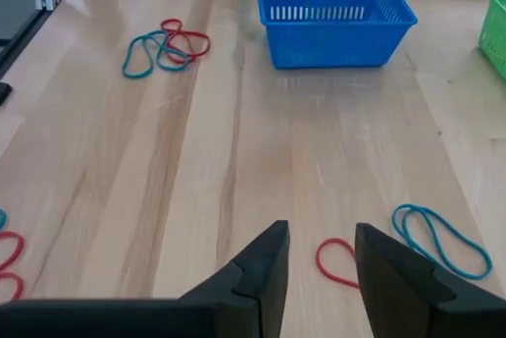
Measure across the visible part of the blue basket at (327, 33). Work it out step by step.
True span ≈ 13.6 cm
Edges: (267, 34), (404, 34)
Span in pixels = 404 - 267 = 137 px
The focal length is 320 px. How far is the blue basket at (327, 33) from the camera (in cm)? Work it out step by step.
Distance from the camera = focal length · true span / span in pixels = 320 · 13.6 / 137 = 31.8 cm
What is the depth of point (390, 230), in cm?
23.7
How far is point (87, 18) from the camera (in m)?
0.372
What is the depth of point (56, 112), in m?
0.283
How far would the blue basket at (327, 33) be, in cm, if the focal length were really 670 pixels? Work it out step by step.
Distance from the camera = focal length · true span / span in pixels = 670 · 13.6 / 137 = 66.5 cm
